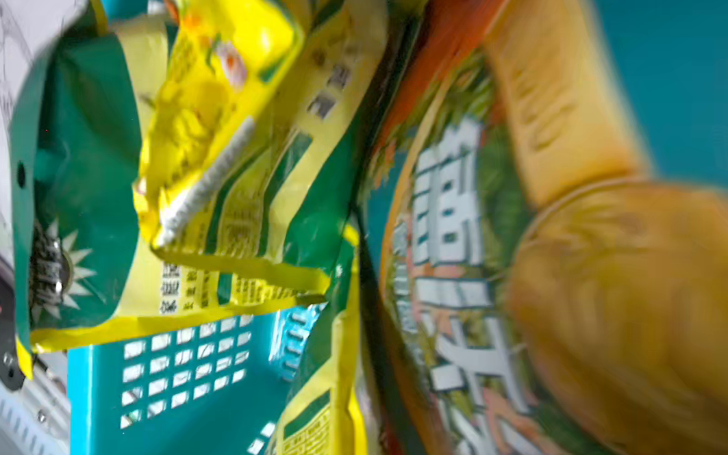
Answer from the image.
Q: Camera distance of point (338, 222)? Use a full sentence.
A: The photo places point (338, 222) at a depth of 7.0 in.
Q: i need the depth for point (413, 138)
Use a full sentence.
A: The depth of point (413, 138) is 5.0 in.
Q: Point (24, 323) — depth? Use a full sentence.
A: Point (24, 323) is at a depth of 5.2 in.
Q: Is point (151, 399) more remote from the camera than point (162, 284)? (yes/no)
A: Yes
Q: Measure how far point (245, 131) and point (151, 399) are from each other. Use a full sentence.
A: Taking depth into account, point (245, 131) and point (151, 399) are 5.7 in apart.
